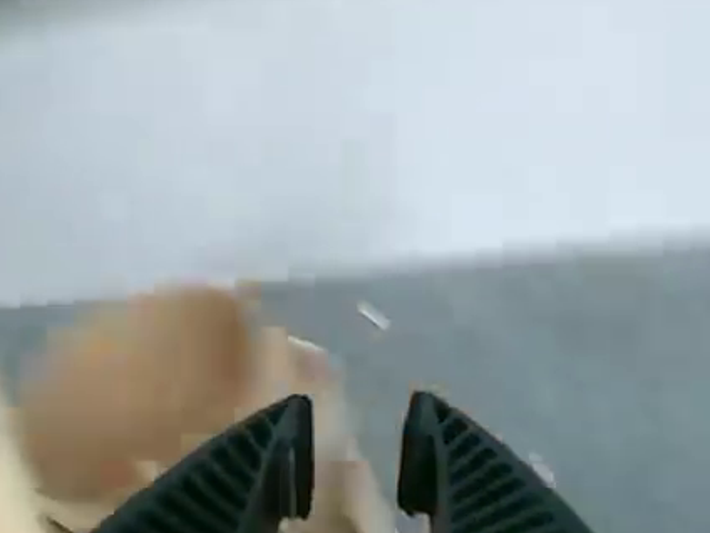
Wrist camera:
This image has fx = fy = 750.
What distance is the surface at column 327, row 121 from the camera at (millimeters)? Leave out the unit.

415

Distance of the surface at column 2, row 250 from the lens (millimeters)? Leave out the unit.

539

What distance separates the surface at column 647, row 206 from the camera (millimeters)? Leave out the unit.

415

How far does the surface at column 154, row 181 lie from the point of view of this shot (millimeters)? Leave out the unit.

468

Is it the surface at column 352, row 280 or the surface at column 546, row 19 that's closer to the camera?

surface at column 546, row 19

